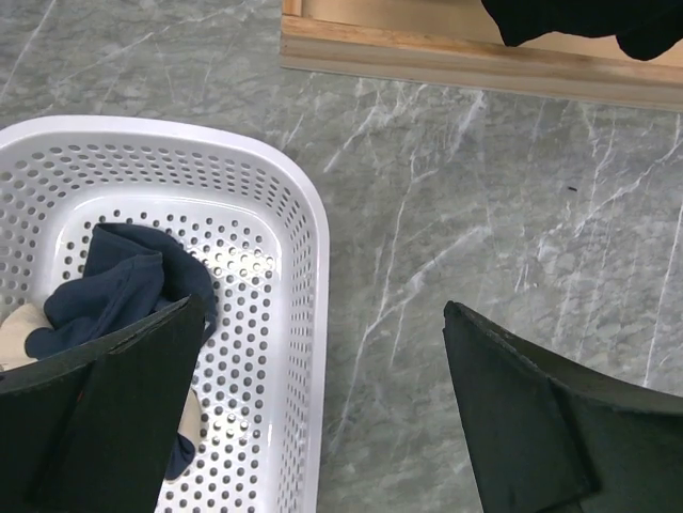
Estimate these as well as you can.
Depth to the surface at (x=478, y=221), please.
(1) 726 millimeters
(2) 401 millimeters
2
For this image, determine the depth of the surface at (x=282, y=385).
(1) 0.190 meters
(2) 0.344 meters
2
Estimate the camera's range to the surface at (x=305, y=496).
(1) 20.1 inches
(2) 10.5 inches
2
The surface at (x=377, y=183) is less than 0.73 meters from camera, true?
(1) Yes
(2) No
1
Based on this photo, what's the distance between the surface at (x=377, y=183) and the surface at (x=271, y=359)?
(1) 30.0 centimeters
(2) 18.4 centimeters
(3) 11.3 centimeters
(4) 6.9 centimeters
2
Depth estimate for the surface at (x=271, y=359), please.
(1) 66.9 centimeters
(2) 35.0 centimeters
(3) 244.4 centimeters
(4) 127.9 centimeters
2
